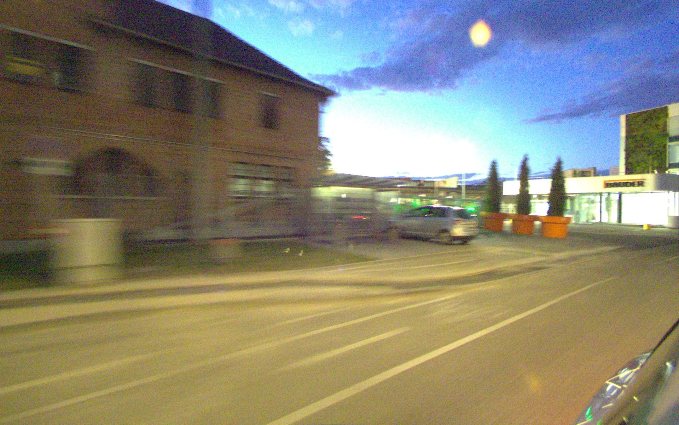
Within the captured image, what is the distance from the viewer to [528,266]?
9968mm

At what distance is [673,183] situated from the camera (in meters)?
33.0

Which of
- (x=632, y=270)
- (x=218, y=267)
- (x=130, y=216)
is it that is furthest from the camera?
(x=130, y=216)

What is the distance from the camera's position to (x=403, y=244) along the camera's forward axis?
1390cm

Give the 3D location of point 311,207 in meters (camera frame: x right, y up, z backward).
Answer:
(-0.93, 0.05, -13.73)

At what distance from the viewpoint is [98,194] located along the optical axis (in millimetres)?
11389

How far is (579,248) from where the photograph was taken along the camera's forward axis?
1427cm

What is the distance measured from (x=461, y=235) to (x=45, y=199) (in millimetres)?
14203

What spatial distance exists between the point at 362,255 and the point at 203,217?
5.20 meters

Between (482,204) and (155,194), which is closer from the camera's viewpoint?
(155,194)

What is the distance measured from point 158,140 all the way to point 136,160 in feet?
3.21

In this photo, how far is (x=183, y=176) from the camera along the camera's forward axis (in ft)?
42.3

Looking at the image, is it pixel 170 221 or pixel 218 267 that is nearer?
pixel 218 267

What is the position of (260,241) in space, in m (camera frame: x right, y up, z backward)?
(-2.69, -1.14, -12.60)

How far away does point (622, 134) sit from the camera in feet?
170

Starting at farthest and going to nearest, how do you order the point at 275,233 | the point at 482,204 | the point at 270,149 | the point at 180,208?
the point at 482,204, the point at 270,149, the point at 275,233, the point at 180,208

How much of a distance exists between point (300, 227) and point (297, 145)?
3810 millimetres

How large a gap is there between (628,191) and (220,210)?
43.8m

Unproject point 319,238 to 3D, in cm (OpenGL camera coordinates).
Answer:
(-57, -109, -1337)

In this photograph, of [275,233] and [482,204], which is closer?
[275,233]

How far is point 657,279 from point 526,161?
1597 cm

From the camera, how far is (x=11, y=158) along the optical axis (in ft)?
32.6

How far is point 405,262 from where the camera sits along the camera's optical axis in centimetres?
983
